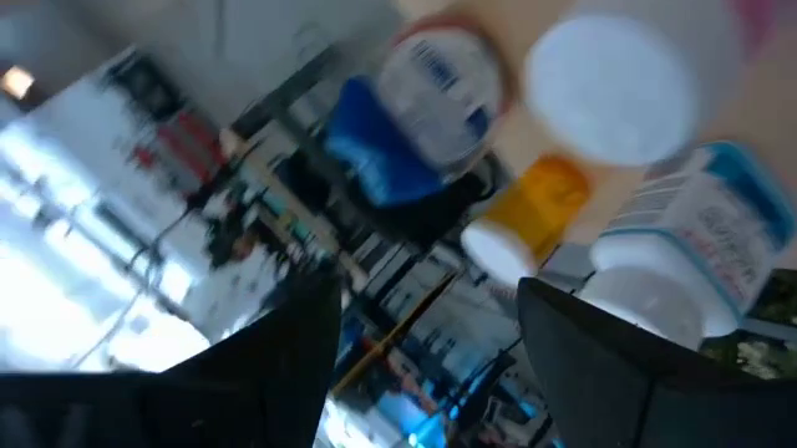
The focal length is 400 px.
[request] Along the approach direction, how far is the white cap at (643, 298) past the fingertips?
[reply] 0.7 in from the fingertips.
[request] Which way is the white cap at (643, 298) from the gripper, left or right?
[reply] Right, as far as I can tell.
